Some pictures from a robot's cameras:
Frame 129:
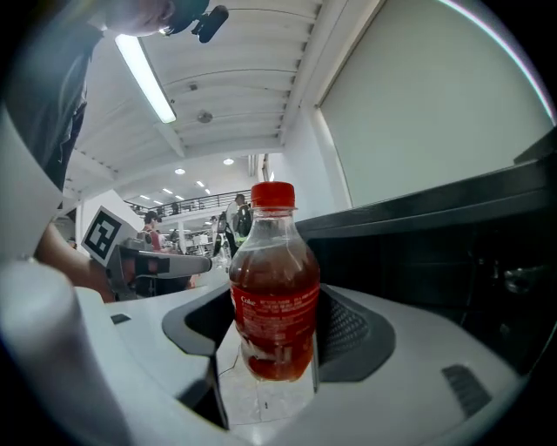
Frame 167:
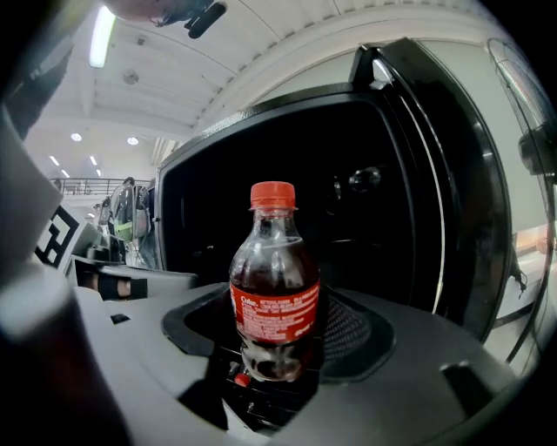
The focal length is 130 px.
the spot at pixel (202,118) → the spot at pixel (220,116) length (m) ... 0.53
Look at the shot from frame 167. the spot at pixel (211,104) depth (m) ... 1.55
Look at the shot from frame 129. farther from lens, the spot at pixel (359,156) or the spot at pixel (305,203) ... spot at pixel (305,203)
